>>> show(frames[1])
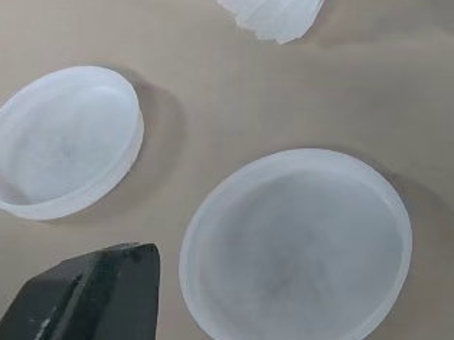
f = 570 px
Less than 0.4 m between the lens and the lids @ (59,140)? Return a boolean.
True
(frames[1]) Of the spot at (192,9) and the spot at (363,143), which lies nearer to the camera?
The spot at (363,143) is closer to the camera.
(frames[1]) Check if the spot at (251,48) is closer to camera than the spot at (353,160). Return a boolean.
False
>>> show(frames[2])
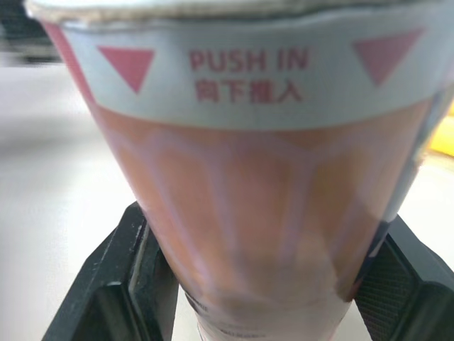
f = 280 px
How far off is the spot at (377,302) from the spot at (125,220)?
Straight line: 0.063 m.
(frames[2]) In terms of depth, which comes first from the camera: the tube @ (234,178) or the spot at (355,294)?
The tube @ (234,178).
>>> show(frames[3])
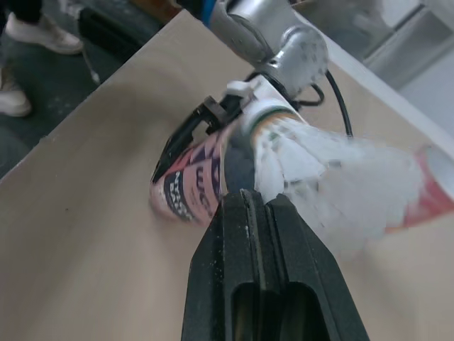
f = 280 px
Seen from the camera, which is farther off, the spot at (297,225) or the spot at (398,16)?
It's the spot at (398,16).
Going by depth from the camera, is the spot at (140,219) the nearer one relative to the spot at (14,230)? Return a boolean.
False
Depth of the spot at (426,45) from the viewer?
Its depth is about 0.981 m.
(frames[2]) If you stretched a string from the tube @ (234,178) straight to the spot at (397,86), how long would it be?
About 0.028 m.
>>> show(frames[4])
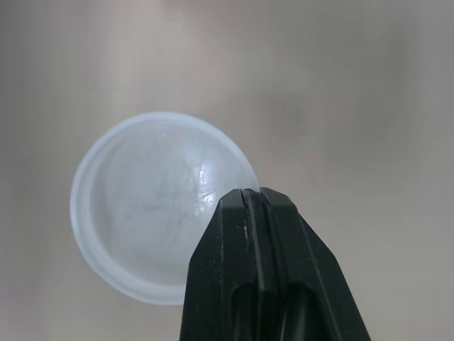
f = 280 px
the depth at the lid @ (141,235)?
Roughly 0.109 m from the viewpoint.
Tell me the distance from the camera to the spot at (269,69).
I'd estimate 0.139 m.
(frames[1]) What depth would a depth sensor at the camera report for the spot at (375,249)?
Roughly 0.153 m.
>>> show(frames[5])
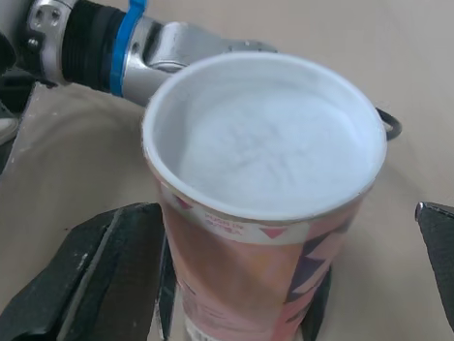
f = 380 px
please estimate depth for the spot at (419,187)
0.283 m, roughly.
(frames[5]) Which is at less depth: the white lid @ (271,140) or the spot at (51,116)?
That's the white lid @ (271,140).
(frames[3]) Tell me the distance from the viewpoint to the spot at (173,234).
It's 0.251 m away.
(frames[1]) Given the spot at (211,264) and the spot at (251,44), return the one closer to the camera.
The spot at (211,264), it seems.
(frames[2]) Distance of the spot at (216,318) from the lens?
It's roughly 0.066 m from the lens.
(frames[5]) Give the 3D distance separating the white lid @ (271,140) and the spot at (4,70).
Close to 0.226 m.
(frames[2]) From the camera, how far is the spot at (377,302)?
I'd estimate 0.065 m.
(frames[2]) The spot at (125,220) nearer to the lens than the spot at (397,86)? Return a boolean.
False
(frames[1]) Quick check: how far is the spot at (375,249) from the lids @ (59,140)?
Just about 0.134 m.
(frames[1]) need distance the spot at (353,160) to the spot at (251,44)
Around 0.080 m.
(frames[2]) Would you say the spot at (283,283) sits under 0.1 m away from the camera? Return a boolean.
True
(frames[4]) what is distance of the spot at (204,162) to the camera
That's 0.113 m.
